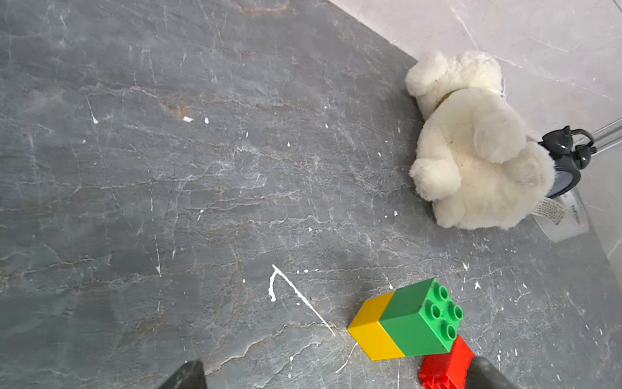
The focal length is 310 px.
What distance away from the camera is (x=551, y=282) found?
45.1 centimetres

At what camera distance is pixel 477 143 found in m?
0.305

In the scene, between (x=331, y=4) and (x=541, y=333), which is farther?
(x=331, y=4)

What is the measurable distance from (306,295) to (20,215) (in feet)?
0.576

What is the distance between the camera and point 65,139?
0.210 meters

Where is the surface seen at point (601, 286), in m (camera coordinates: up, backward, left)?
(-0.162, -0.542, -0.546)

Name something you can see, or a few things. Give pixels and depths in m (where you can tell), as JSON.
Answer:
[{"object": "white plush toy", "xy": [476, 153]}, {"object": "single red brick", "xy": [447, 375], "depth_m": 0.239}]

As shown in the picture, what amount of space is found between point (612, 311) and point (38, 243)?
0.790m

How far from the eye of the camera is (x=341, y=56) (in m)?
0.410

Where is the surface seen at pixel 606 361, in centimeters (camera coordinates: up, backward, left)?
(-23.9, -43.8, -45.2)

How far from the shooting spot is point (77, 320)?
0.572 ft

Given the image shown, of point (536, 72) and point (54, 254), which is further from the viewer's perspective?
point (536, 72)

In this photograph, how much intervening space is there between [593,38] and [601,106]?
207 mm

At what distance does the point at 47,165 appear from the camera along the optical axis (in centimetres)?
19.9

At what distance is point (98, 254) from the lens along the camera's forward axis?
192 mm

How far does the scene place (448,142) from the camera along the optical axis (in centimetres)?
35.1

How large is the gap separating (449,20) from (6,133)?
1.845 feet

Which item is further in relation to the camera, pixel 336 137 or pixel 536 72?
pixel 536 72
